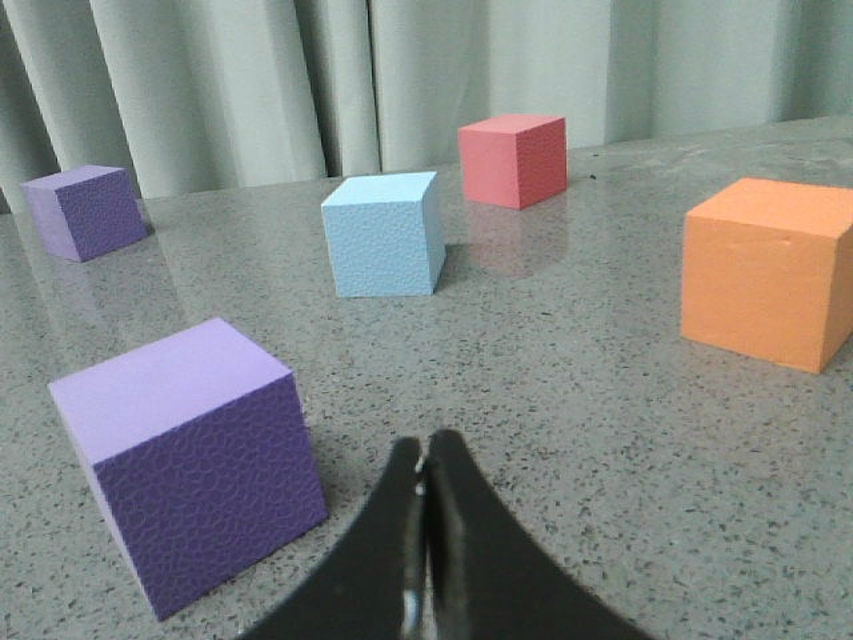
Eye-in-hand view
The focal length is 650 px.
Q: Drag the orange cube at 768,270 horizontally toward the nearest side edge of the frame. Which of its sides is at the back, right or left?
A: Left
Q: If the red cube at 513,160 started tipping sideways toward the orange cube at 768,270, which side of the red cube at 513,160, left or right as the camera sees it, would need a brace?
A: Right
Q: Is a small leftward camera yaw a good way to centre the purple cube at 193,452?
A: Yes
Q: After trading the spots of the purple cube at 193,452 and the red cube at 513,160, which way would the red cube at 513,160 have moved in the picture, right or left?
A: Left
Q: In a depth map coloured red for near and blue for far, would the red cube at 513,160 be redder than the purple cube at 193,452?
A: No
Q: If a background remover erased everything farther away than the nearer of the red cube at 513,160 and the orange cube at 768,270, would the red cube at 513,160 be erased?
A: Yes
